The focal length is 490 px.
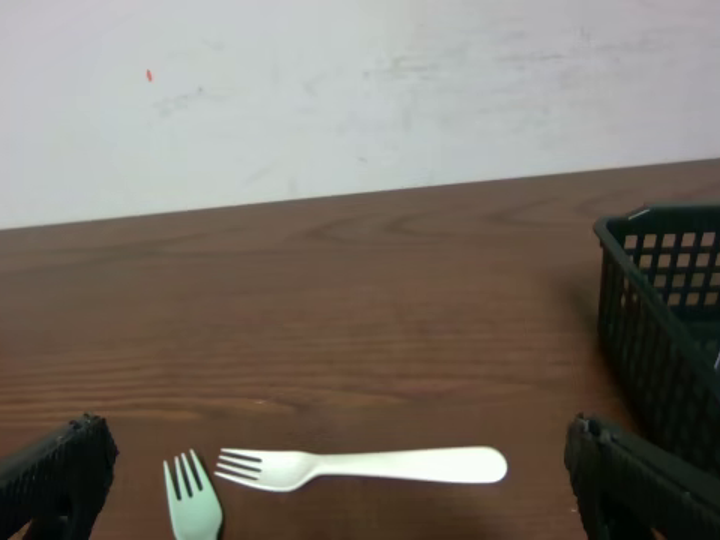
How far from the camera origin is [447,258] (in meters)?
0.465

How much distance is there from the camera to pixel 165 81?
0.511 metres

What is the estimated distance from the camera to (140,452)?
0.971ft

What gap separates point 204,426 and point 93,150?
0.396m

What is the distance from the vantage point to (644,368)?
11.22 inches

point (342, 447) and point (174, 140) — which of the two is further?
point (174, 140)

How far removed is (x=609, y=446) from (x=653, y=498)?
1.2cm

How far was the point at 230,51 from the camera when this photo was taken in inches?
19.67

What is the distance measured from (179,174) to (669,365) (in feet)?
1.689

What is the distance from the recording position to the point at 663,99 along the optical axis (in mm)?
566

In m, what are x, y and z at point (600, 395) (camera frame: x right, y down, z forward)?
(0.152, 0.079, 0.314)

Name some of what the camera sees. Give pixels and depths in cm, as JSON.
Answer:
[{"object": "white fork", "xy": [362, 467], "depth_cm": 27.7}, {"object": "green fork", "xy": [194, 503], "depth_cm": 26.2}]

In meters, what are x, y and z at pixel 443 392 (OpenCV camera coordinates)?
(0.055, 0.081, 0.325)

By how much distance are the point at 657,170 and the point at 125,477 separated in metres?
0.636

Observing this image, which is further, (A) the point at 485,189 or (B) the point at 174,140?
(A) the point at 485,189

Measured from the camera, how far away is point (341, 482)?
272mm

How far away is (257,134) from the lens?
1.801ft

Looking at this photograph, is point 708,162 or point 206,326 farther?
point 708,162
